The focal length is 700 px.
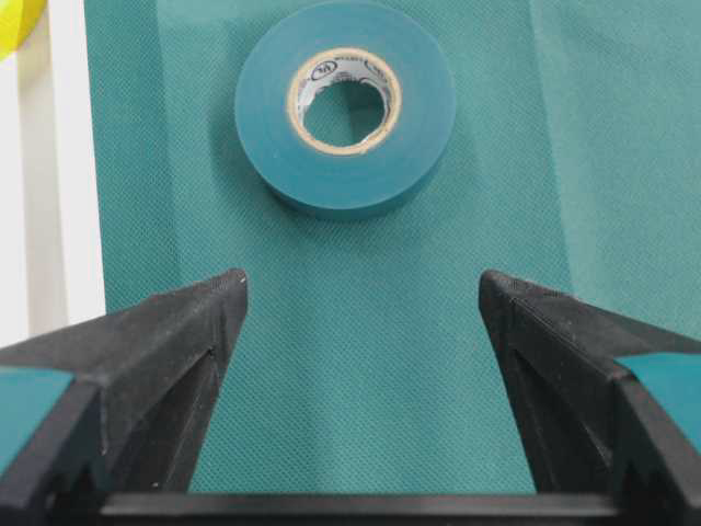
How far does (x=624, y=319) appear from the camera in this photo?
4.82 inches

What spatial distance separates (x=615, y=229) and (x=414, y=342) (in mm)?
76

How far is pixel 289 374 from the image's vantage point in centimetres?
22.8

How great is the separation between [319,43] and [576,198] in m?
0.101

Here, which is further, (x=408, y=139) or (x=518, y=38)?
(x=518, y=38)

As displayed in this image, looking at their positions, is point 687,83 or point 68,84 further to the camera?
point 687,83

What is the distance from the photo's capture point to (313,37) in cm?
23.2

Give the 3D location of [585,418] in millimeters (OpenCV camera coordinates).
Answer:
(39, 25, 111)

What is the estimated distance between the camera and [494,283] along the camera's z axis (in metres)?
0.154

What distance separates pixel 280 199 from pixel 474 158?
0.068 m

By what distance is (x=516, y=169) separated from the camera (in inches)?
9.34

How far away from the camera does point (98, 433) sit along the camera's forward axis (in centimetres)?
9.0

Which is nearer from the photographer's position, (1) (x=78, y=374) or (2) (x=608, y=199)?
(1) (x=78, y=374)

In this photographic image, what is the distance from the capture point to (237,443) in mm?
224

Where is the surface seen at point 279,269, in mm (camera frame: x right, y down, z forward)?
(-20, 4, 235)

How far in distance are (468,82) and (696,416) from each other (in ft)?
0.579

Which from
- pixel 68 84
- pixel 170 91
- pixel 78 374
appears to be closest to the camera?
pixel 78 374

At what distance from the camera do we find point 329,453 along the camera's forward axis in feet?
0.727

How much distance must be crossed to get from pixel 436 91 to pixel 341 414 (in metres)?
0.109

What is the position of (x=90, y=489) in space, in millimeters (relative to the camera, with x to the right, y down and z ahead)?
(-32, 29, 88)

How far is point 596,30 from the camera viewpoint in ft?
0.805

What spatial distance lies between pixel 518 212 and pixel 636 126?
0.167ft

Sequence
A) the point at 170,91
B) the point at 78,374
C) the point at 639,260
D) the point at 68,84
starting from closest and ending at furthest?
the point at 78,374
the point at 68,84
the point at 639,260
the point at 170,91
